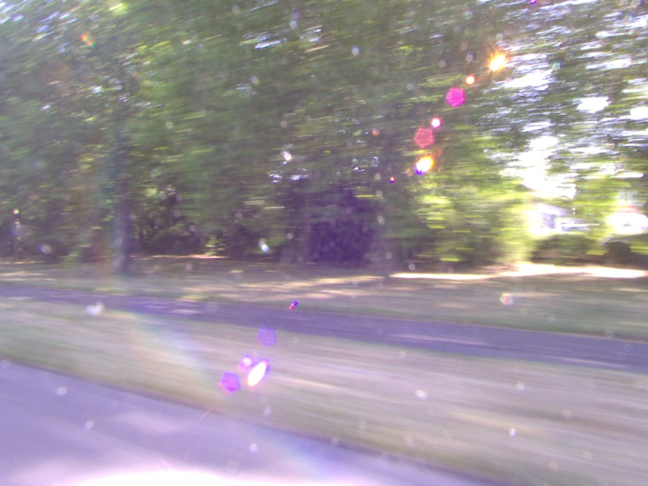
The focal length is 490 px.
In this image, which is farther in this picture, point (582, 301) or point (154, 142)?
point (154, 142)

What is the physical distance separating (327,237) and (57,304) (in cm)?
1980

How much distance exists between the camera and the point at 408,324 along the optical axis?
9193 millimetres

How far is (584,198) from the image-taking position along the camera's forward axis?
2169 cm

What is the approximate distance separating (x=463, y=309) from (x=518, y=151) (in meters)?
4.33

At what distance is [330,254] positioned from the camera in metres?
31.0

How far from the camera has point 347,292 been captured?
45.3 ft

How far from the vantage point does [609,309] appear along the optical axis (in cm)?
1029

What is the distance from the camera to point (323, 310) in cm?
1075

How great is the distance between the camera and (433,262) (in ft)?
81.8

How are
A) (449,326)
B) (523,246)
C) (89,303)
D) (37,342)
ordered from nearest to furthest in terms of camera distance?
(37,342) → (449,326) → (89,303) → (523,246)

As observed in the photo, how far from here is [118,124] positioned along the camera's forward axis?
2145 cm

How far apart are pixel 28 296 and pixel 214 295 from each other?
18.6 ft

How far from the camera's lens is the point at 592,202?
20.3 metres

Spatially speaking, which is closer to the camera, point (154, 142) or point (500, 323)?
point (500, 323)

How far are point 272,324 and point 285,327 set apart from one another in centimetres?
41

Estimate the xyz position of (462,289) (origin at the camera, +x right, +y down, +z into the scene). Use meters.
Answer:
(4.12, 1.33, 14.32)

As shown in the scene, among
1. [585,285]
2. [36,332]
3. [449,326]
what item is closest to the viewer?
[36,332]

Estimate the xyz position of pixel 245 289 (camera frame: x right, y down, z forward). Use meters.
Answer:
(-2.38, 1.37, 15.06)

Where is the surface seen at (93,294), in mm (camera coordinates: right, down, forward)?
(-6983, 1484, 14999)

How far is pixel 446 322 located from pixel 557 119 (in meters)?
5.35

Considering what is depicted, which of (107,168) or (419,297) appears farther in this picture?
(107,168)

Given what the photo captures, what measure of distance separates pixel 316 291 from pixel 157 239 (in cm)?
3636
